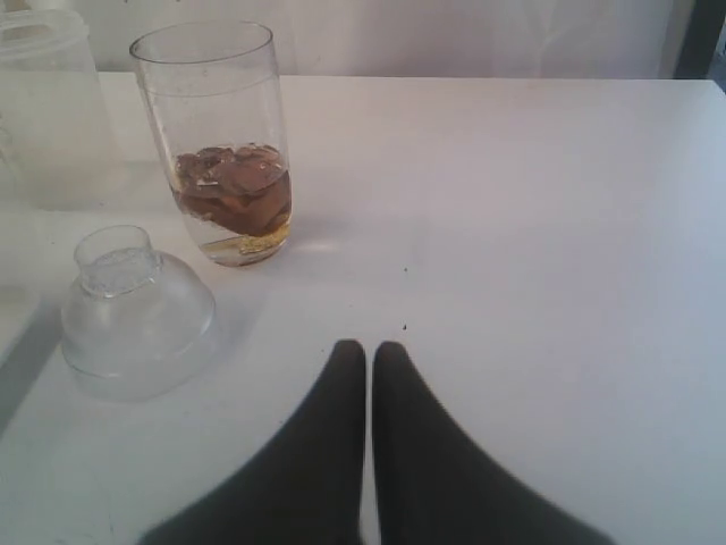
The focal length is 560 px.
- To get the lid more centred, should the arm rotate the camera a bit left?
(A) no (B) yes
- (B)
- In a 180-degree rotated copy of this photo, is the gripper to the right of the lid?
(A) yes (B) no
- (B)
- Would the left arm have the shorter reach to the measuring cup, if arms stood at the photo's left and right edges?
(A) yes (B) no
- (A)
